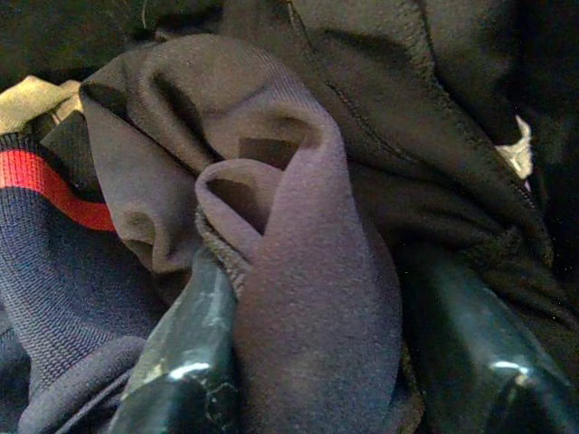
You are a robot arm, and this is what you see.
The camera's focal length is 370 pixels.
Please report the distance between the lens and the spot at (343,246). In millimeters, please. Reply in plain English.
From where the picture was taken, the spot at (343,246) is about 63 millimeters away.
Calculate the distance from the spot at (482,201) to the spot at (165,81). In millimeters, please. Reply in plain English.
Taking depth into account, the spot at (482,201) and the spot at (165,81) are 80 millimeters apart.
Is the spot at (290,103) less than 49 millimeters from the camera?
No
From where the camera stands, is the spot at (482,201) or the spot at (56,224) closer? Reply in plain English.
Looking at the spot at (482,201) and the spot at (56,224), what sits nearer the lens is the spot at (482,201).
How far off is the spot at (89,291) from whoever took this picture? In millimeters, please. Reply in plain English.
Relative to the camera, the spot at (89,291) sits at a depth of 94 millimeters.
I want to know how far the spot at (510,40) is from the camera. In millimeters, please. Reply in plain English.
From the viewpoint of this photo, the spot at (510,40) is 69 millimeters away.
